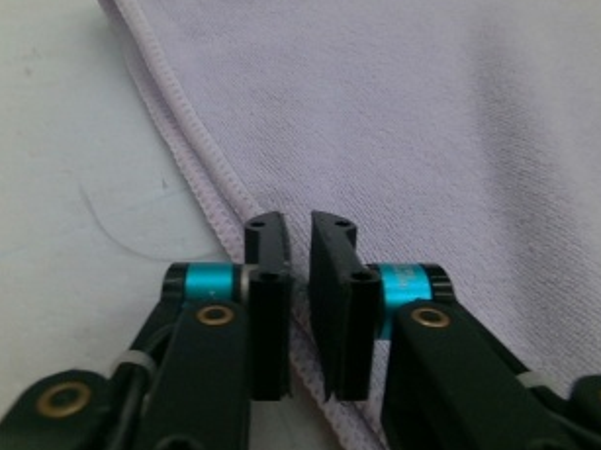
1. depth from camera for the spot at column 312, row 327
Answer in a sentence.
The distance from the camera to the spot at column 312, row 327 is 9.1 cm.
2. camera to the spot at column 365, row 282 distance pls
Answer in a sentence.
In this image, the depth of the spot at column 365, row 282 is roughly 7.5 cm.
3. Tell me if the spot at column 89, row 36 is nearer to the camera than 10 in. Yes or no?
Yes
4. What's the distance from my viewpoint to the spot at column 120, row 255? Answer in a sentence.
The spot at column 120, row 255 sits 11.2 cm from the camera.
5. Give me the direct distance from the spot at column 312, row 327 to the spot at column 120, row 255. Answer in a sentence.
The direct distance between the spot at column 312, row 327 and the spot at column 120, row 255 works out to 5.7 cm.
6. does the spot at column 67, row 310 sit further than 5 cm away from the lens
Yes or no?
Yes
